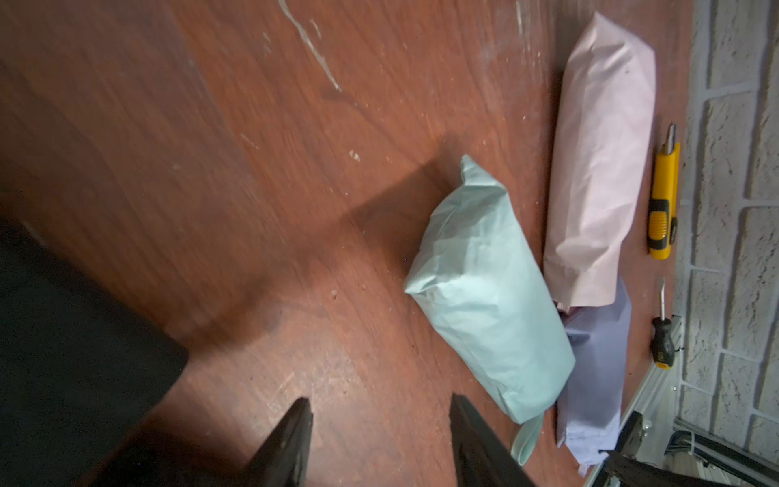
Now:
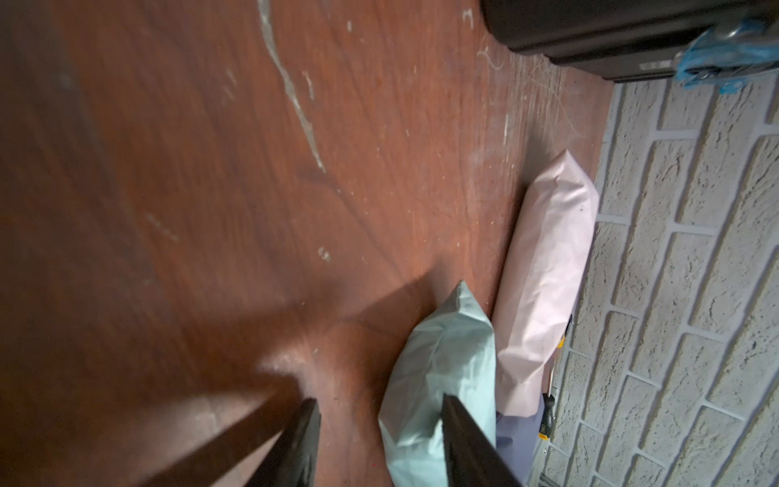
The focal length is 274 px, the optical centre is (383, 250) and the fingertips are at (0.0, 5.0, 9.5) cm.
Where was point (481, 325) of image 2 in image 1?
[491, 191]
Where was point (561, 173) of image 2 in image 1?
[596, 41]
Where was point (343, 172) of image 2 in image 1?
[356, 89]
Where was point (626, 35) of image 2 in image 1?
out of view
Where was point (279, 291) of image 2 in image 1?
[327, 183]
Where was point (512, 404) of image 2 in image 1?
[577, 294]
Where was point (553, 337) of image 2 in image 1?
[617, 220]
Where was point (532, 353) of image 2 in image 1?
[594, 240]
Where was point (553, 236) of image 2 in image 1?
[596, 112]
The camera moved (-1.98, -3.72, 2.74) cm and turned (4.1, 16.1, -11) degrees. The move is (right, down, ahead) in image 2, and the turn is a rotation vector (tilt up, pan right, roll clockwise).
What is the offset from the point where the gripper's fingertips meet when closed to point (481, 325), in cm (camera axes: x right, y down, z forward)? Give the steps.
In image 1: (491, 191)
Lens distortion: small, but non-square pixels can throw off triangulation
Depth by eye ≈ 11.3 cm
Right of the camera ≈ 4.0 cm
Down from the camera ≈ 2.9 cm
From the fingertips = (right, down, depth) - fingertips = (4.0, 2.9, 11.3) - (0.0, 5.0, 9.5) = (4.0, -2.1, 1.8) cm
Would the fingertips close on that exact spot? no
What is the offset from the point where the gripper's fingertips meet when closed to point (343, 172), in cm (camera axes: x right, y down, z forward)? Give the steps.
In image 1: (356, 89)
Lens distortion: small, but non-square pixels can throw off triangulation
Depth by eye ≈ 8.9 cm
Right of the camera = (x - centre x) × depth / focal length = (343 - 383) × 8.9 / 274 = -1.3 cm
Down from the camera = (y - centre y) × depth / focal length = (172 - 250) × 8.9 / 274 = -2.5 cm
From the fingertips = (right, down, depth) - fingertips = (-1.3, -2.5, 8.9) - (0.0, 5.0, 9.5) = (-1.3, -7.5, -0.6) cm
Would the fingertips close on that exact spot? no
